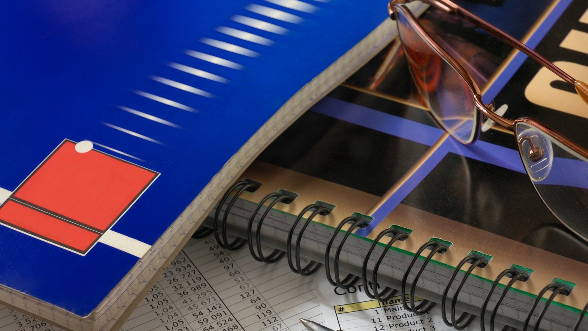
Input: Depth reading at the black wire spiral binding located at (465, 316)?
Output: 25 centimeters
